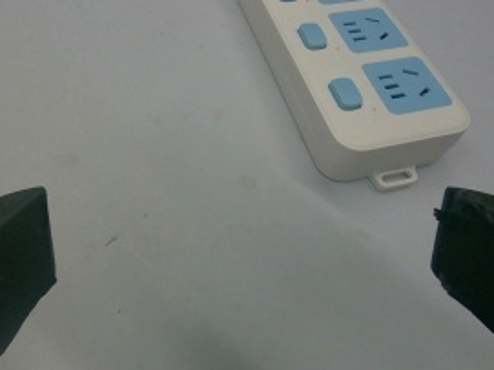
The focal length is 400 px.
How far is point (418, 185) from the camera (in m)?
0.199
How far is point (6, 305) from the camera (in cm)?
7.4
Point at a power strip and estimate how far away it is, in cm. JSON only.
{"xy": [380, 115], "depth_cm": 18.4}
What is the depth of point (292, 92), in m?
0.211
